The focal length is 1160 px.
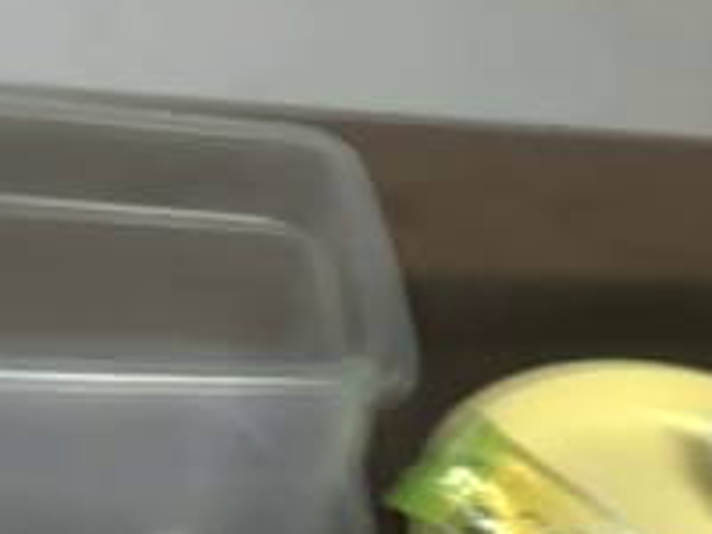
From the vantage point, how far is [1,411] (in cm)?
26.5

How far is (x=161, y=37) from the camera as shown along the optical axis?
0.605 m

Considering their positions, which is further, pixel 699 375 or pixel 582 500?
pixel 699 375

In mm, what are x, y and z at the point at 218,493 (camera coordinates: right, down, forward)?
(-32, 54, 292)

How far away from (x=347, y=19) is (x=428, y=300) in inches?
7.95

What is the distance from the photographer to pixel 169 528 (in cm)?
29.7

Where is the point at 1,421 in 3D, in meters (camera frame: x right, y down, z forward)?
(-0.075, 0.033, 0.267)

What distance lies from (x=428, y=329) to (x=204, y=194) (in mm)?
126

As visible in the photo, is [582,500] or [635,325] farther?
[635,325]

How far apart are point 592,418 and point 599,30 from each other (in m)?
0.299

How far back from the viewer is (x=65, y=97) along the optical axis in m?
0.613

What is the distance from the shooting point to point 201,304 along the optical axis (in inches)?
15.64

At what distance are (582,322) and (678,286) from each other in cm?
6.5

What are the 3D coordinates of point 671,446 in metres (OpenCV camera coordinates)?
(0.115, 0.066, 0.415)

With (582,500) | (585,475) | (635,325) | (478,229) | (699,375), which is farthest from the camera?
(478,229)

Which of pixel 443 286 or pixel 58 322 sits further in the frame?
pixel 443 286

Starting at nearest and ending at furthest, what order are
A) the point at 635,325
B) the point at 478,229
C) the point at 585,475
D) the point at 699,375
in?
the point at 585,475 < the point at 699,375 < the point at 635,325 < the point at 478,229

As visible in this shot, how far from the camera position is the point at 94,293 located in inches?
15.51

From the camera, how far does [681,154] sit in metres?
0.664

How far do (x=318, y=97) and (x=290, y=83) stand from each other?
0.058 feet

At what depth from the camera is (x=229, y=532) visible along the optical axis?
30.2cm

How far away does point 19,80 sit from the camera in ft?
1.985

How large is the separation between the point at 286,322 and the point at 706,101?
0.391m
